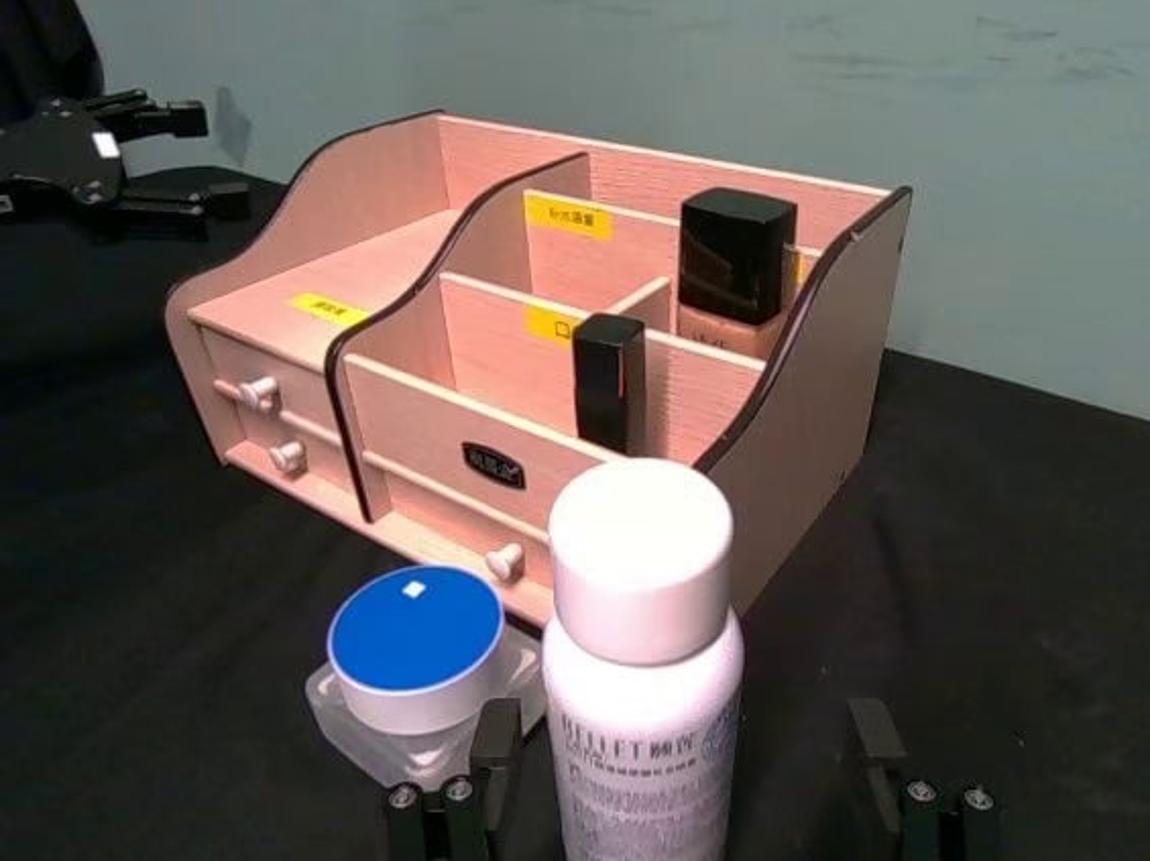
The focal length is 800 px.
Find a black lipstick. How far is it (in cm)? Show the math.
Location: (609, 377)
Edges: (577, 384), (644, 384)
Size in the image = 644 - 577 = 67 px
True size: about 2.3 cm
Distance from the camera = focal length * true size / size in the image = 800 * 2.3 / 67 = 27.5 cm
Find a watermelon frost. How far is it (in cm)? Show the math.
Location: (416, 662)
Edges: (333, 672), (503, 629)
Size in the image = sqrt((503 - 333)^2 + (672 - 629)^2) = 175 px
True size: about 5.0 cm
Distance from the camera = focal length * true size / size in the image = 800 * 5.0 / 175 = 22.9 cm
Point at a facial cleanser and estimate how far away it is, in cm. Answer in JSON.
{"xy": [642, 697], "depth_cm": 15.5}
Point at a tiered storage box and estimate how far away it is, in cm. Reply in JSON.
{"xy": [807, 412], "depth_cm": 30.5}
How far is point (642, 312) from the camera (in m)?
0.339
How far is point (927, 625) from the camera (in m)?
0.316
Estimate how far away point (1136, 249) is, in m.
0.415
